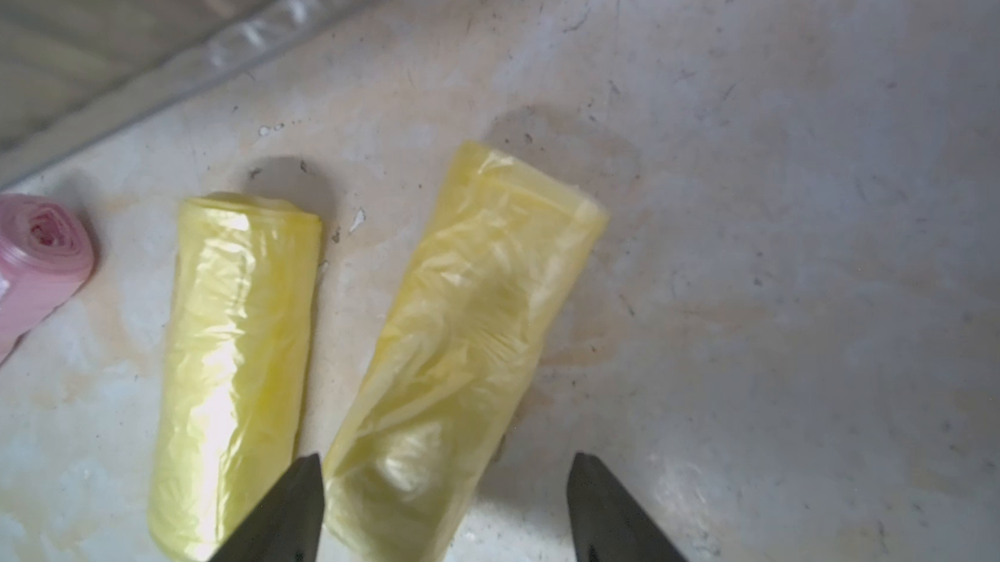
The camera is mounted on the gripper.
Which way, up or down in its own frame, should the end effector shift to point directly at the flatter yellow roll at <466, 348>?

up

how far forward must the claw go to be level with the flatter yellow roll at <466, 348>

0.009 m

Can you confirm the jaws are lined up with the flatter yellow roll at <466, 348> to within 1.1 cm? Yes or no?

no

